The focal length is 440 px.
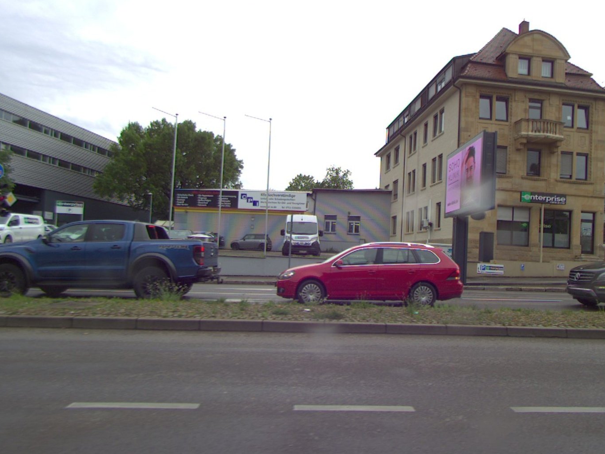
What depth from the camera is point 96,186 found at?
202 ft

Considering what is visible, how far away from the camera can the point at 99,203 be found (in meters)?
70.4

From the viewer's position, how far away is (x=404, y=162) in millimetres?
37995

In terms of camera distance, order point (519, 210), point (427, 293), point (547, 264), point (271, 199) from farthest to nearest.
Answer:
point (271, 199), point (519, 210), point (547, 264), point (427, 293)

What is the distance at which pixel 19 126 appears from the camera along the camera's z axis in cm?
5591

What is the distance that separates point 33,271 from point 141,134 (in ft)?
188

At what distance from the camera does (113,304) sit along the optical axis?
8105mm

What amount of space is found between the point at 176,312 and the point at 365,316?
3.19 meters

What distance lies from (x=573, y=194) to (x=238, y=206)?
26618 mm

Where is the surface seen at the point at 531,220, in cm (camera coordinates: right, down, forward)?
(1472, -38, 2721)

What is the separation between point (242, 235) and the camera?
3770 centimetres

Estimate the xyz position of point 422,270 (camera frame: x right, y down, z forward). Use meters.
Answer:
(2.78, 0.96, 9.90)

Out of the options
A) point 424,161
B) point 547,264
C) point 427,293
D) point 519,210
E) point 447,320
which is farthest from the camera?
point 424,161

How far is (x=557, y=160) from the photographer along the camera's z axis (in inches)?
1096

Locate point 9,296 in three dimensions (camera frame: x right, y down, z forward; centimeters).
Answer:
(-565, 130, 882)

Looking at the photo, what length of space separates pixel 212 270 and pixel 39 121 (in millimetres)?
59148

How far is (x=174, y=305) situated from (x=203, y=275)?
92.4 inches

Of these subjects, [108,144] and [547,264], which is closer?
[547,264]

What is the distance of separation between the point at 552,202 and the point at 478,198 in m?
14.1

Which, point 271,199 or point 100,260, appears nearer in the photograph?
point 100,260

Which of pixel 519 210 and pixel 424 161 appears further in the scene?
pixel 424 161

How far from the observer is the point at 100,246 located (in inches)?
405

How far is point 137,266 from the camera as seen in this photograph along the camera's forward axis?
34.3 ft
